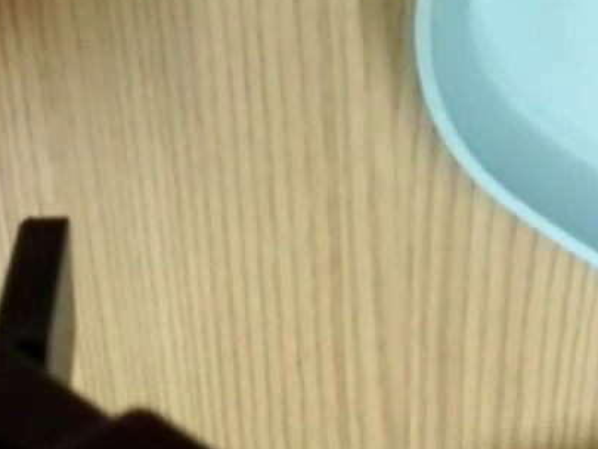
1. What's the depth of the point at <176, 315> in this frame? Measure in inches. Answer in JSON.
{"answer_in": 13.2}
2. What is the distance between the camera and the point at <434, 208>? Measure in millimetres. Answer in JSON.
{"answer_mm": 316}
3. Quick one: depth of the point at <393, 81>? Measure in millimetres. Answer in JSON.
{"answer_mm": 300}
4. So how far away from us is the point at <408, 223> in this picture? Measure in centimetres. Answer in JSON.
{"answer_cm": 31.8}
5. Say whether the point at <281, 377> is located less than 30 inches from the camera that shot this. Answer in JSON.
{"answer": true}
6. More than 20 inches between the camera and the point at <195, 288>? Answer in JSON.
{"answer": false}
